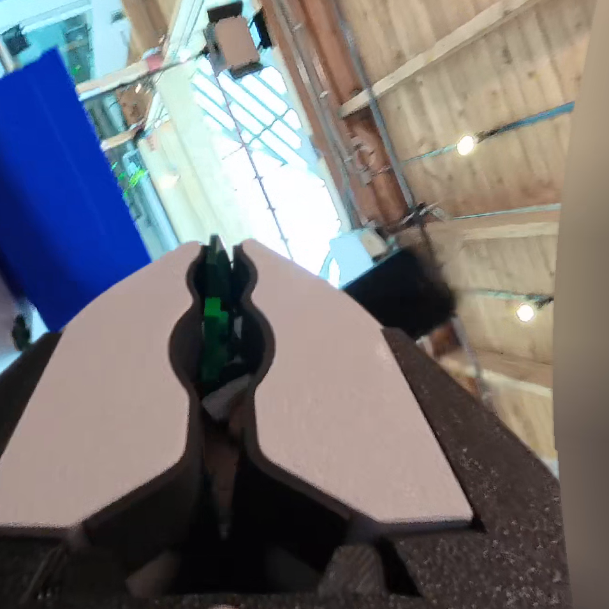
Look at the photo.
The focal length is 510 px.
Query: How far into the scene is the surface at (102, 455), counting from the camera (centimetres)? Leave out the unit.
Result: 6.9
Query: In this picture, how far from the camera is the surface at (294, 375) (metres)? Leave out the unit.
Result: 0.087
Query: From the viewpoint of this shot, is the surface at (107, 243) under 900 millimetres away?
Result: yes
